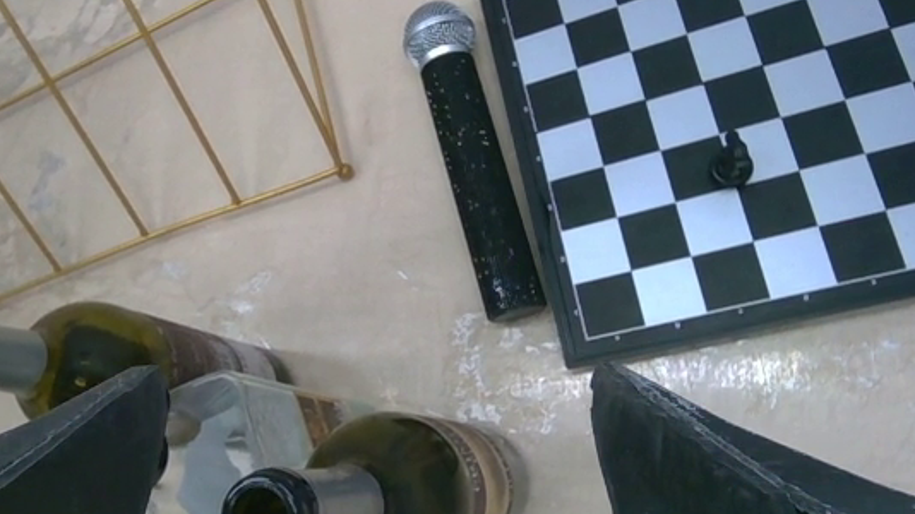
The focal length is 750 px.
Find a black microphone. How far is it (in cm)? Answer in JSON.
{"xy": [439, 35], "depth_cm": 50.7}
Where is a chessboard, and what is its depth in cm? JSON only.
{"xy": [818, 9], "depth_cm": 45.3}
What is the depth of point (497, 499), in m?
0.366
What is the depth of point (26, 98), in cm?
68.7
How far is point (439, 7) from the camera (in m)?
0.512
